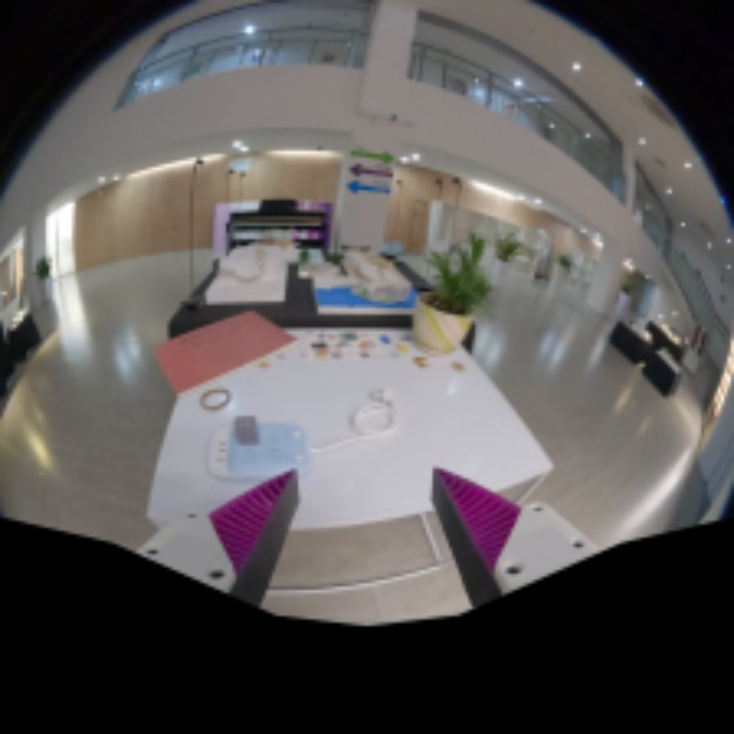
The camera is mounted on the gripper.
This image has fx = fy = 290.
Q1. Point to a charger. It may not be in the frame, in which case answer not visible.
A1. (378, 411)

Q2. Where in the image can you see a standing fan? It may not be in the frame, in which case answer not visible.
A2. not visible

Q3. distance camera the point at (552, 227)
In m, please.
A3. 5.53

